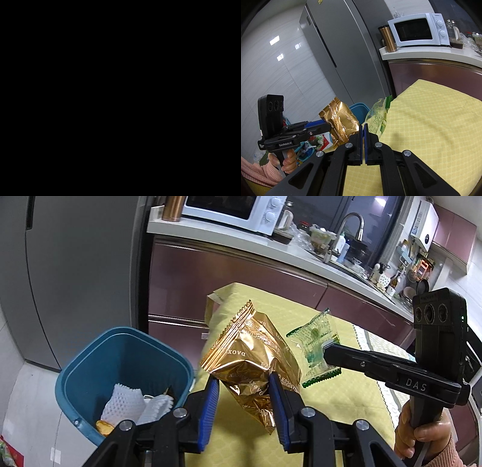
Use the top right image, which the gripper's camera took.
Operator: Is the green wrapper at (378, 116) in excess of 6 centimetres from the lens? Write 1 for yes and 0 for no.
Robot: 1
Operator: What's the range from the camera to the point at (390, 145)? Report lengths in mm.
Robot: 180 millimetres
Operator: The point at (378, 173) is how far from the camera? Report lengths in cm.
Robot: 13.9 centimetres
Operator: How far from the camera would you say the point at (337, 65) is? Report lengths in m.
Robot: 0.847 metres
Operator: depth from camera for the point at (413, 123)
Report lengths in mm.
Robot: 195 millimetres
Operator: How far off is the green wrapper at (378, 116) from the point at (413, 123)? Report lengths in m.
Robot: 0.134 metres
